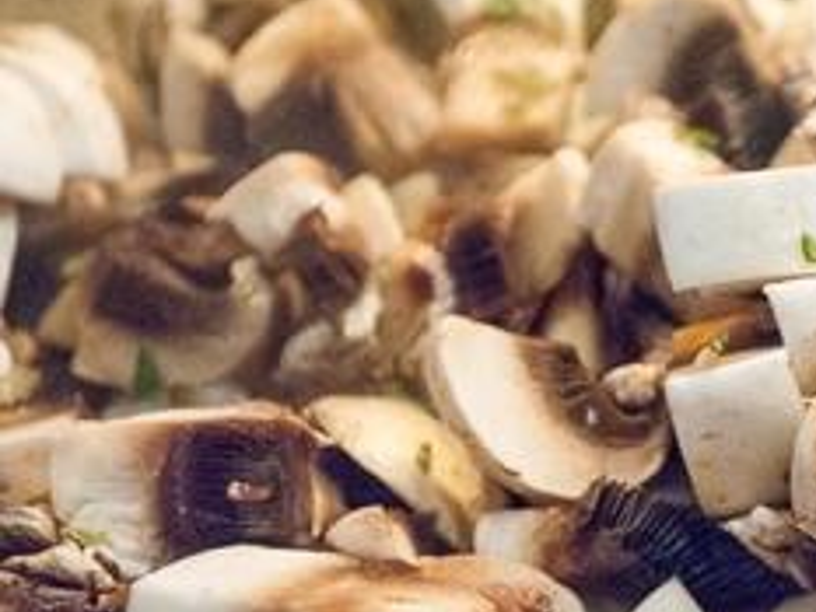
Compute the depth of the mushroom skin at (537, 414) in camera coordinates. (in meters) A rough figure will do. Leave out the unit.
0.31
